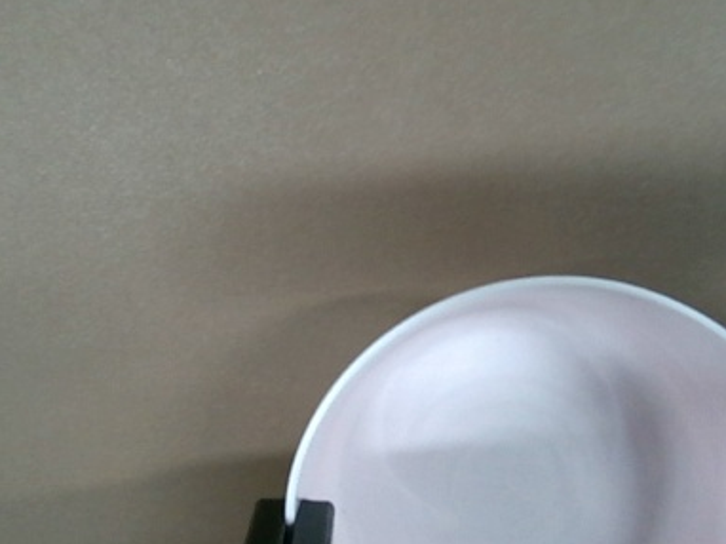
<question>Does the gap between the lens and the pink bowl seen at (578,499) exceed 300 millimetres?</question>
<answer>nope</answer>
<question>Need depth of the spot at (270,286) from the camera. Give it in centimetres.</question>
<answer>18.8 centimetres</answer>
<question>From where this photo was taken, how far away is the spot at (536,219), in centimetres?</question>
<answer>18.7 centimetres</answer>
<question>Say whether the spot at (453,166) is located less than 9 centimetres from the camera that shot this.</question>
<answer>nope</answer>
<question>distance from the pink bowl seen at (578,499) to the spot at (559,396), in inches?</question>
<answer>1.1 inches</answer>
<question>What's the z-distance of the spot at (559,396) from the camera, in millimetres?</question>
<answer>189 millimetres</answer>
